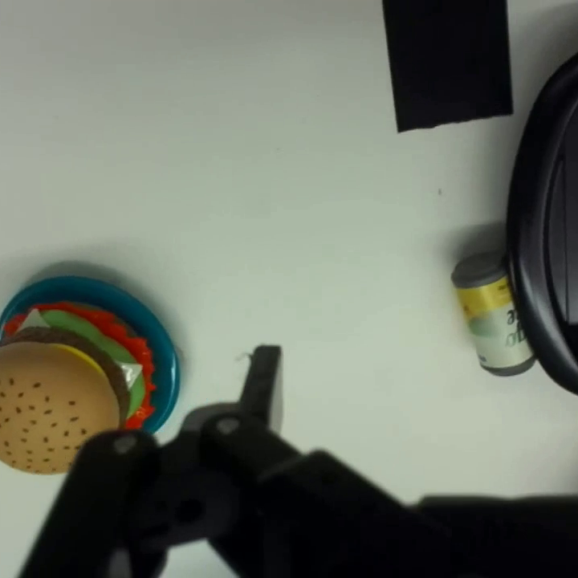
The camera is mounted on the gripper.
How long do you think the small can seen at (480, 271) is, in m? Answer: 0.058 meters
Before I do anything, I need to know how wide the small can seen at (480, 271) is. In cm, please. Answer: 2.2 centimeters
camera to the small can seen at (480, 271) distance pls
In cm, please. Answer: 26.1 centimeters
